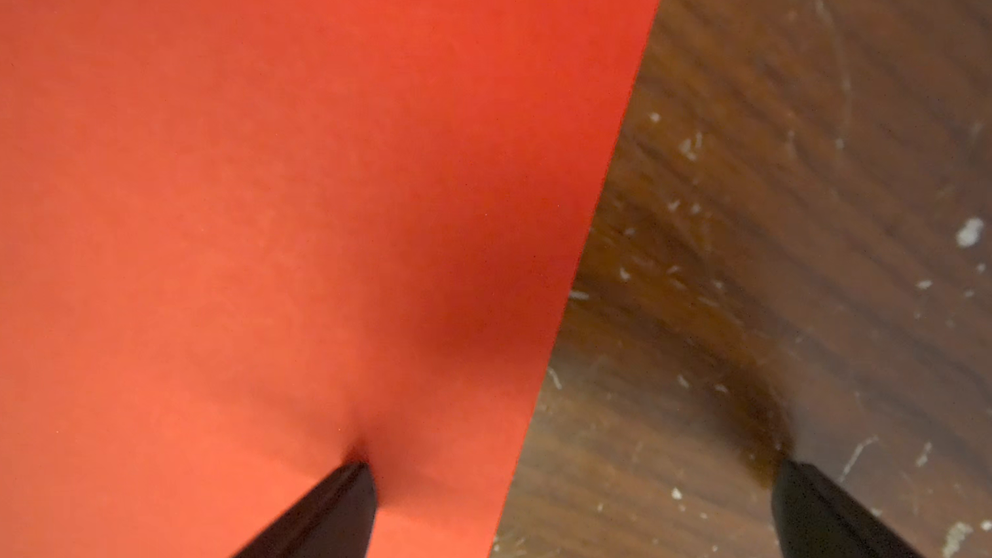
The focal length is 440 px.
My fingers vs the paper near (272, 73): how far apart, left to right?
4.5 cm left.
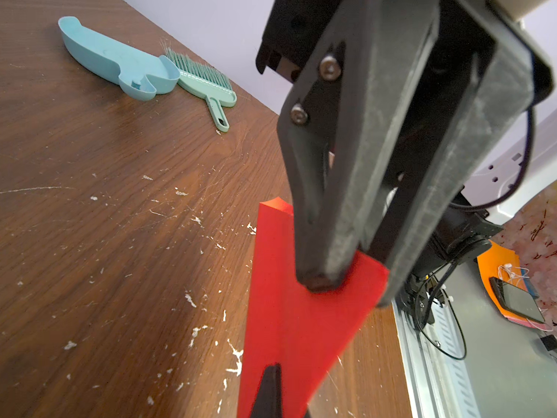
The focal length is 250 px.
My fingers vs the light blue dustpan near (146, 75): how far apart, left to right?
16.8 cm left.
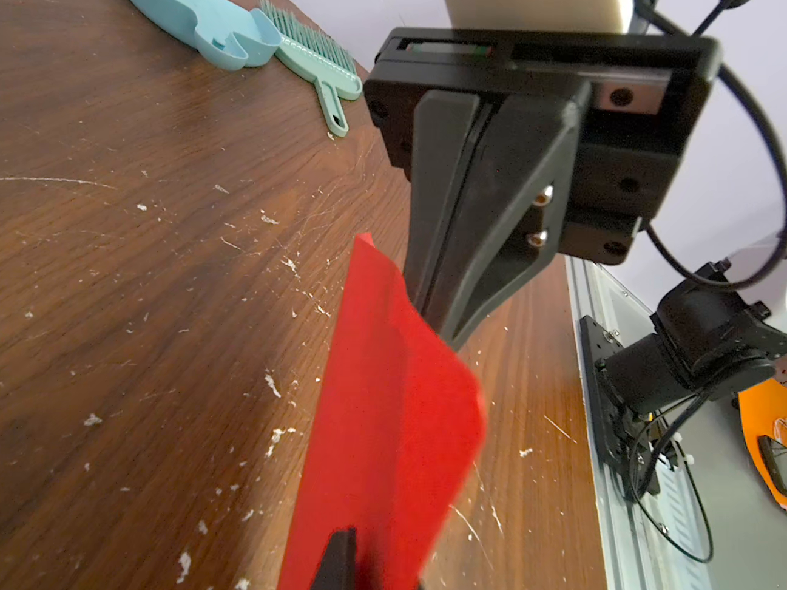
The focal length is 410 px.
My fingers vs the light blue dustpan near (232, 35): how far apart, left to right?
10.0 cm left.
